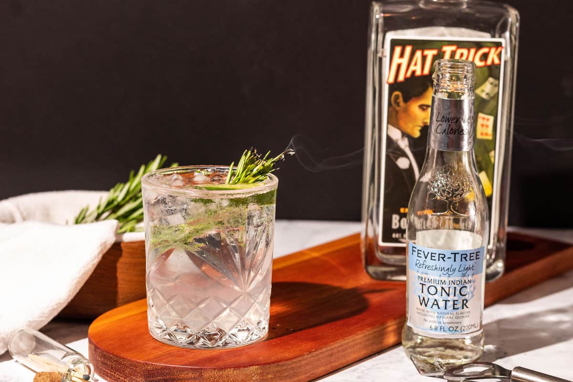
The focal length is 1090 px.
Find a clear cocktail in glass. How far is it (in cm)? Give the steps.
Position in the image: (208, 257)
Edges: (203, 166), (212, 346)
Apparent size = √((212 − 203)² + (346 − 166)²) = 180 px
Actual size ≈ 10.0 cm
Depth = focal length × actual size / apparent size = 1090 × 10.0 / 180 = 60.6 cm
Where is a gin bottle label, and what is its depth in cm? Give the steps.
Position in the image: (416, 120)
Edges: (398, 246), (457, 39)
Apparent size = √((457 − 398)² + (246 − 39)²) = 215 px
Actual size ≈ 14.0 cm
Depth = focal length × actual size / apparent size = 1090 × 14.0 / 215 = 71.0 cm
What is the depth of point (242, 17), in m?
0.893
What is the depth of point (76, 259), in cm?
65.3
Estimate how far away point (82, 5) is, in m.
0.890
